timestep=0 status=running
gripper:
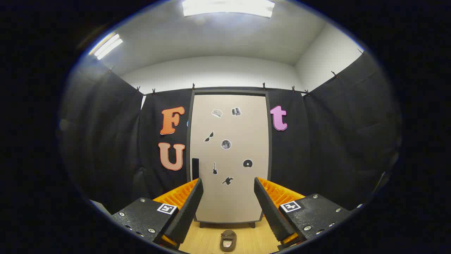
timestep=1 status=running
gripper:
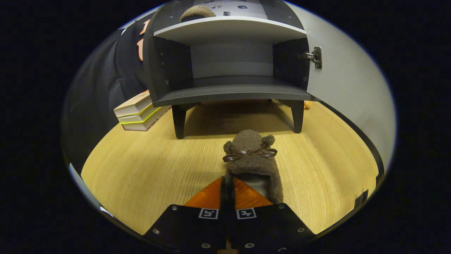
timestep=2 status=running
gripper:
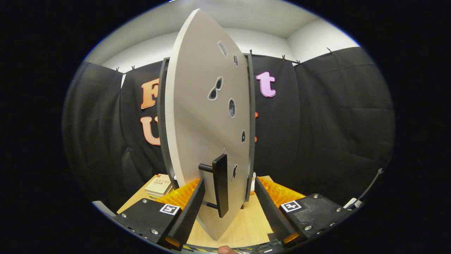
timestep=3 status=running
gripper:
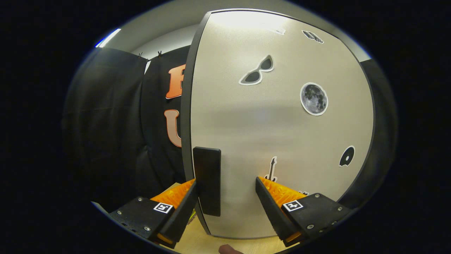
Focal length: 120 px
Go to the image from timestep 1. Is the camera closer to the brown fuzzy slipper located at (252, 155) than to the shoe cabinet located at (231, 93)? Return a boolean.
true
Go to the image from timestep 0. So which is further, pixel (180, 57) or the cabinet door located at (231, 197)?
My answer is pixel (180, 57).
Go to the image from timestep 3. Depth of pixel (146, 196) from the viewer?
Looks like 24.7 inches.
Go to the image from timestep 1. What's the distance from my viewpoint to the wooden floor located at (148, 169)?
I'd estimate 7.4 inches.
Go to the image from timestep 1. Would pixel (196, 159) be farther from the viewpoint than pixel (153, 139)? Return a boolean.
false
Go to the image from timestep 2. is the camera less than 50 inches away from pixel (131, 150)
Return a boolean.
true
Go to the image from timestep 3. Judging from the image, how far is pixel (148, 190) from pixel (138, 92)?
The distance is about 37.1 inches.
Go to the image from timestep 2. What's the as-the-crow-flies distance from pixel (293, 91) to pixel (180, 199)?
It comes to 43.7 inches.
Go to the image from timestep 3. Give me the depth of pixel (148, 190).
25.7 inches from the camera.
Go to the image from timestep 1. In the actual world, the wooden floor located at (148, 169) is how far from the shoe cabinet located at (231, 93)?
Estimated: 9.3 inches.
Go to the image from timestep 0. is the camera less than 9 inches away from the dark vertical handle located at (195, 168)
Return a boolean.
false
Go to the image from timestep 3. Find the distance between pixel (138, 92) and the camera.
That's 28.0 inches.
